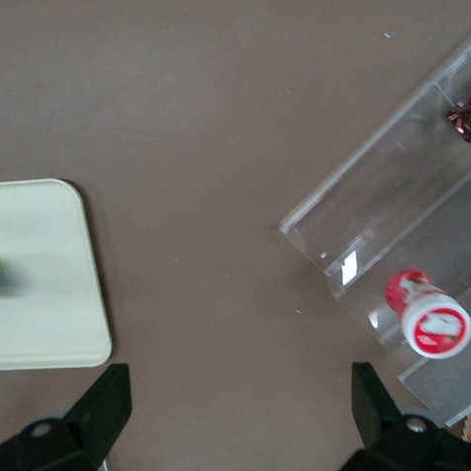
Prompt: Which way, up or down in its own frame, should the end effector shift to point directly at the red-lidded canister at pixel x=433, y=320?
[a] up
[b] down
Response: b

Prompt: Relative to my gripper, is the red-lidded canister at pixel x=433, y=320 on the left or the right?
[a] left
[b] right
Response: b

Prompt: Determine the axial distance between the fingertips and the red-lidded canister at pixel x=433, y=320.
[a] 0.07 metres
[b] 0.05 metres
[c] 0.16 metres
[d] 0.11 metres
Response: c

